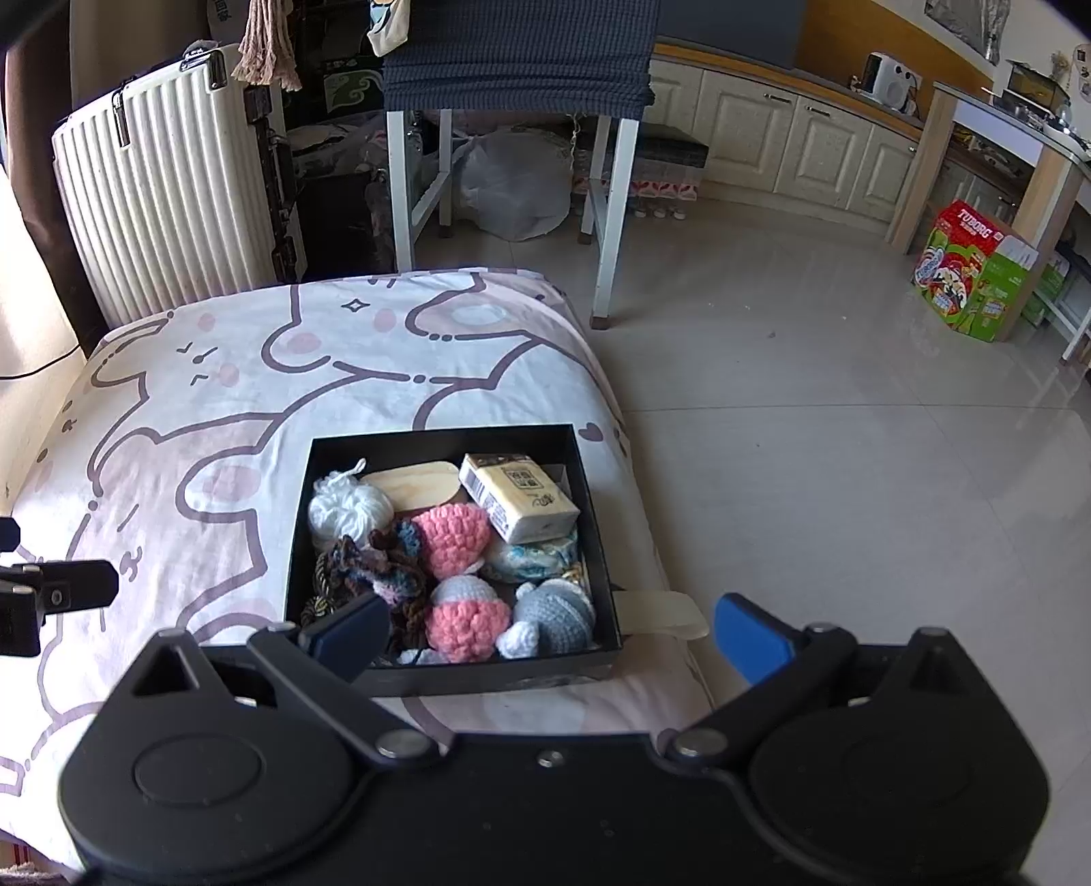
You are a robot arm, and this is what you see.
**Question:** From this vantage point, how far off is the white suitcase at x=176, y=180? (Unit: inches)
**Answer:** 18.2 inches from the camera.

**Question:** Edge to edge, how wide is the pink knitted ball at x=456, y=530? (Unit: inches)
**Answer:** Somewhere near 1.8 inches.

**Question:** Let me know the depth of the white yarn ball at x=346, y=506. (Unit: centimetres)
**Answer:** Close to 32.3 centimetres.

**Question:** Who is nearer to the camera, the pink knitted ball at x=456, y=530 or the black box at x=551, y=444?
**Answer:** the pink knitted ball

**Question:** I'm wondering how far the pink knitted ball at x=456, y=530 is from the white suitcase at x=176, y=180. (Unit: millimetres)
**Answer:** Somewhere around 648 millimetres.

